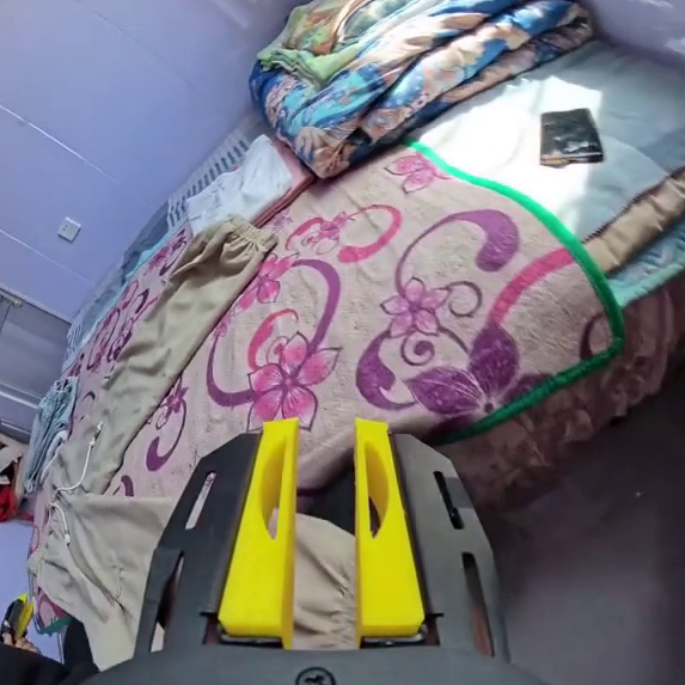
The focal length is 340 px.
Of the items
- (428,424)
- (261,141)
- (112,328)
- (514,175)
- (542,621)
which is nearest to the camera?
(428,424)

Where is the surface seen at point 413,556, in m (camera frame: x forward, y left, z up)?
(0.064, -0.017, -0.047)

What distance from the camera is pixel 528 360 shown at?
293 millimetres

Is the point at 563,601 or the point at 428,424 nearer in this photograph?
the point at 428,424

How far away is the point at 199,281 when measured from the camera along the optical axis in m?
0.667

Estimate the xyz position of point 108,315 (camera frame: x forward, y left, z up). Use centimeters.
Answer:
(116.2, 92.0, 15.5)

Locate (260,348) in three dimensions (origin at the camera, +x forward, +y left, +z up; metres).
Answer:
(0.463, 0.114, -0.006)

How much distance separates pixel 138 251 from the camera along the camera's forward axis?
1.315 meters

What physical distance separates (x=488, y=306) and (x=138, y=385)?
690mm

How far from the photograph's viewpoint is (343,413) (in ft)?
1.092

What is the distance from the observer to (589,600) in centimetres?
42.5

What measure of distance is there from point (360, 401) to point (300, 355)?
0.113 m

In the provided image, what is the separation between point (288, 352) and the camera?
1.387 ft

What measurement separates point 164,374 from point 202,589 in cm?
62.8

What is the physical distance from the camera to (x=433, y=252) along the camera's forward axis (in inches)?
14.61

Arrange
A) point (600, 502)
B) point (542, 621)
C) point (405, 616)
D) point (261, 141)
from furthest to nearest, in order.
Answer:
point (261, 141) > point (600, 502) > point (542, 621) > point (405, 616)

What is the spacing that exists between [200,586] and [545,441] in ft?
1.727

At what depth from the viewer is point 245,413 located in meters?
0.403

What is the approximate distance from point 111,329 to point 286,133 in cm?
84.2

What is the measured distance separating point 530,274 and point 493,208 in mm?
101

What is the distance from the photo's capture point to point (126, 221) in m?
1.477

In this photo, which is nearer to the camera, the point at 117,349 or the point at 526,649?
the point at 526,649

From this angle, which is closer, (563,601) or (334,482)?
(334,482)
